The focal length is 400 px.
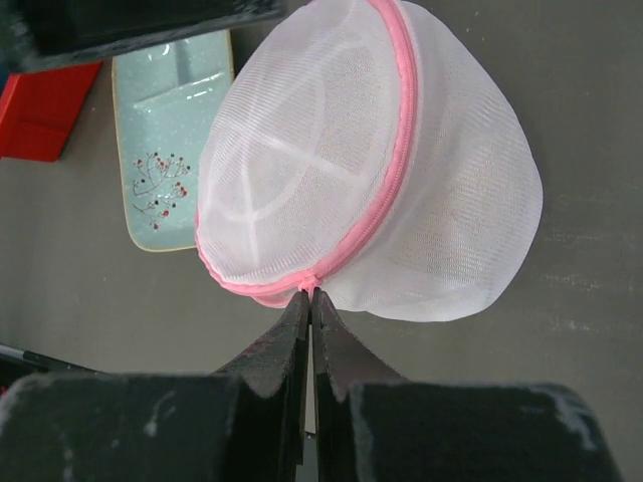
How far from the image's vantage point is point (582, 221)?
25.2cm

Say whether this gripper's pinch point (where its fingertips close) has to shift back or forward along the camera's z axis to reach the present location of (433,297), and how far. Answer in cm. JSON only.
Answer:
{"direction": "forward", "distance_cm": 4.3}

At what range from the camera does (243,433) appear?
0.033 metres

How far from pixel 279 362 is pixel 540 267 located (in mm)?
238

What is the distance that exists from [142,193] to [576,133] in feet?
1.180

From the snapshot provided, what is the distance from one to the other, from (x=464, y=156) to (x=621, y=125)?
15.2cm

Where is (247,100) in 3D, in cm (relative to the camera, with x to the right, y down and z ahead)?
(-3.8, -7.5, 20.4)

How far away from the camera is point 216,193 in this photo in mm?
212

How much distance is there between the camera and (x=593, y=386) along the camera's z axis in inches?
9.85

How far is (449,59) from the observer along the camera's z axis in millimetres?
169

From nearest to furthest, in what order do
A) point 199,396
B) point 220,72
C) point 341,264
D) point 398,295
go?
point 199,396, point 341,264, point 398,295, point 220,72

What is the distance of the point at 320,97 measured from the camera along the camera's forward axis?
0.577 ft

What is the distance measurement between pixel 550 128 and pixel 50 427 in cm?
30.1

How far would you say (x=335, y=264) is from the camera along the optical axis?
0.507ft

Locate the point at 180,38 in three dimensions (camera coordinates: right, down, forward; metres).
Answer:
(-0.044, -0.065, 0.122)

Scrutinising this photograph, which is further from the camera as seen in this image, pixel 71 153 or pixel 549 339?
pixel 71 153

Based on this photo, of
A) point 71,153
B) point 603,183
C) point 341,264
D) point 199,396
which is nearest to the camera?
point 199,396

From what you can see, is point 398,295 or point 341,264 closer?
point 341,264

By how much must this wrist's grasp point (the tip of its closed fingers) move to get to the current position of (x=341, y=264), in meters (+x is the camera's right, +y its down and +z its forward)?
(0.011, -0.012, 0.006)

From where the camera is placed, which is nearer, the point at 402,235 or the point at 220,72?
the point at 402,235

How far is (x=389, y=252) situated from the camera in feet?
0.555

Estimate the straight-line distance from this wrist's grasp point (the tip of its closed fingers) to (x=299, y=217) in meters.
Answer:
0.042

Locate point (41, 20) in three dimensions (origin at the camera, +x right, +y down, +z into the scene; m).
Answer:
(-0.072, -0.057, 0.100)

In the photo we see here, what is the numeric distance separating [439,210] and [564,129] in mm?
151

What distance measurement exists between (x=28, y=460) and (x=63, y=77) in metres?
0.468

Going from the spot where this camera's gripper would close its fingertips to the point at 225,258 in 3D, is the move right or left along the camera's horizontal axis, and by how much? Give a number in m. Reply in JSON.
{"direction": "left", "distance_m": 0.045}

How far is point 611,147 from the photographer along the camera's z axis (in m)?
0.246
